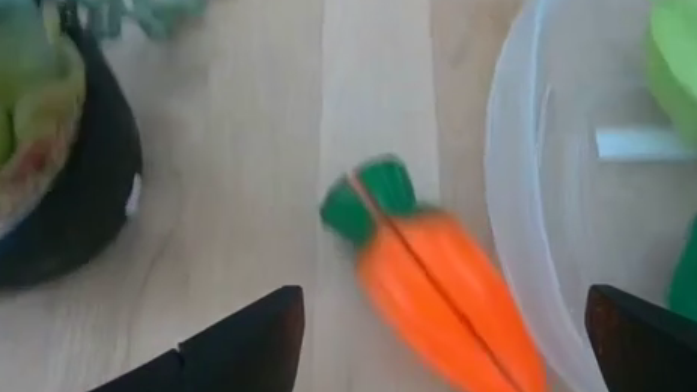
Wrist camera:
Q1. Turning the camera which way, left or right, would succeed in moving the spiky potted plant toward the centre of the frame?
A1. left

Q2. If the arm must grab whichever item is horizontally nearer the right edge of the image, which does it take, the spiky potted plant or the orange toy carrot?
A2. the orange toy carrot

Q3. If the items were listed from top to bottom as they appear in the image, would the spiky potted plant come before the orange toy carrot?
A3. yes

